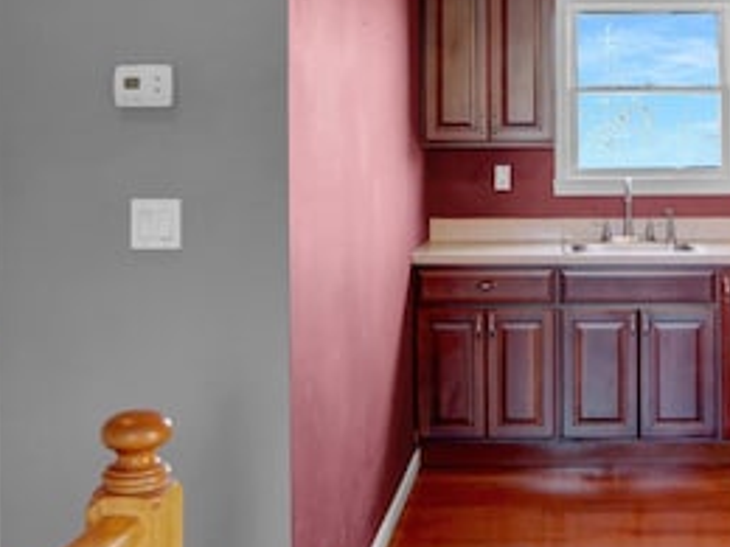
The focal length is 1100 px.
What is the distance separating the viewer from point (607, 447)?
15.5ft

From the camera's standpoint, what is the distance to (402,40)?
4404mm

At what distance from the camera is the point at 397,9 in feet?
13.9

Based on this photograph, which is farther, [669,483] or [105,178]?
[669,483]

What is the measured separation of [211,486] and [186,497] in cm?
6

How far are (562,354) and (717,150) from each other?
4.29ft

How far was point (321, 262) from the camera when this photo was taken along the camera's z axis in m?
2.82

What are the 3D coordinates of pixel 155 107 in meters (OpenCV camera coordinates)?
(-0.45, -0.36, 2.50)

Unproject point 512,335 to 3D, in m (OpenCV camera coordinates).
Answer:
(0.63, 0.26, 4.61)

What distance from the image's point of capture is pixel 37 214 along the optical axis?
2560mm

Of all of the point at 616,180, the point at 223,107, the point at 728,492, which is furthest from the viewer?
the point at 616,180

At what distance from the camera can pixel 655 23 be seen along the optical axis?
5.00 m

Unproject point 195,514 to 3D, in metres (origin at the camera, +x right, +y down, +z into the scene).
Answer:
(-0.37, 0.54, 2.55)

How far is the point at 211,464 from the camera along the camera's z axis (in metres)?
2.54

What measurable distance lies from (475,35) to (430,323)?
1319 millimetres

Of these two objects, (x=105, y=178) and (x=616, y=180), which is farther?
(x=616, y=180)

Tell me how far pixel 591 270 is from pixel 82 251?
8.27ft

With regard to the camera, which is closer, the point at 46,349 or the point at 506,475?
the point at 46,349

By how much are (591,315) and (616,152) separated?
3.15 ft

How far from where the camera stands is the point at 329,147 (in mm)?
2918

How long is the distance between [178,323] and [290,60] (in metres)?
0.64

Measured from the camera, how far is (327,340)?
9.49ft

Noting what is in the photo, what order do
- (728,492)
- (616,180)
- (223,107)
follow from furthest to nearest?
1. (616,180)
2. (728,492)
3. (223,107)
